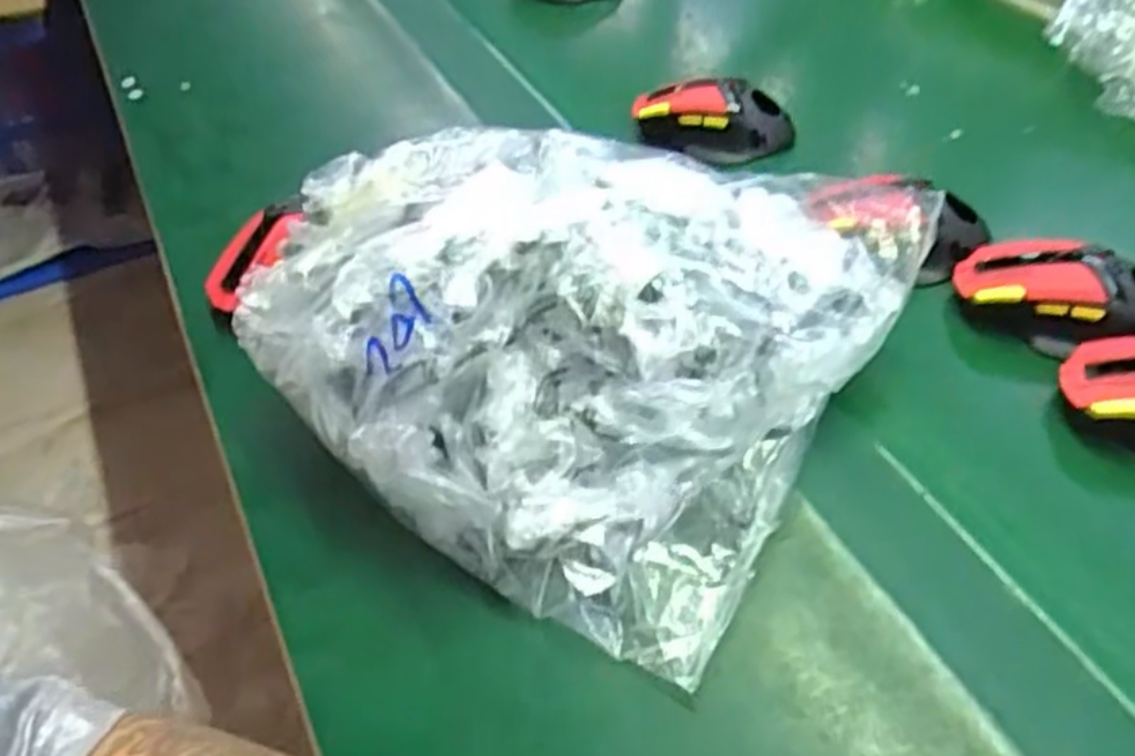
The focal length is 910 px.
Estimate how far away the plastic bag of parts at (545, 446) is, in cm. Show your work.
Edges: (299, 188), (804, 460)
True span ≈ 31.1 cm
Span in pixels = sqrt((804 - 299)^2 + (460 - 188)^2) = 574 px
Depth = focal length * true span / span in pixels = 910 * 31.1 / 574 = 49.3 cm
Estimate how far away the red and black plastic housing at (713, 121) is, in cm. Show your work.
Edges: (632, 119), (791, 119)
True span ≈ 11.6 cm
Span in pixels = 791 - 632 = 159 px
Depth = focal length * true span / span in pixels = 910 * 11.6 / 159 = 66.4 cm
